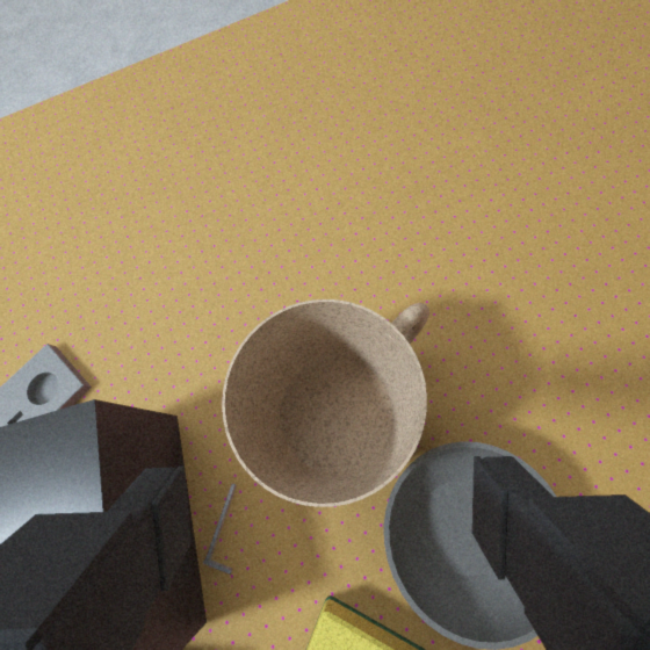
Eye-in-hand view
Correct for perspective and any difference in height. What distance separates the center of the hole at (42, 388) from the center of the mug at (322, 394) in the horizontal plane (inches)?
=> 8.8
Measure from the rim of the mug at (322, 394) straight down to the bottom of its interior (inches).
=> 3.6
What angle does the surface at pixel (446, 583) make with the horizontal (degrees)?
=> 40
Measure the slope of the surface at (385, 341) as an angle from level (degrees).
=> 87
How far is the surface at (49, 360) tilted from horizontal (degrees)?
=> 0
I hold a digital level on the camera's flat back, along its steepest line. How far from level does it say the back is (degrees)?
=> 19
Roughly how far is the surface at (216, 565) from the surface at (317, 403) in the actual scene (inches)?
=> 4.8
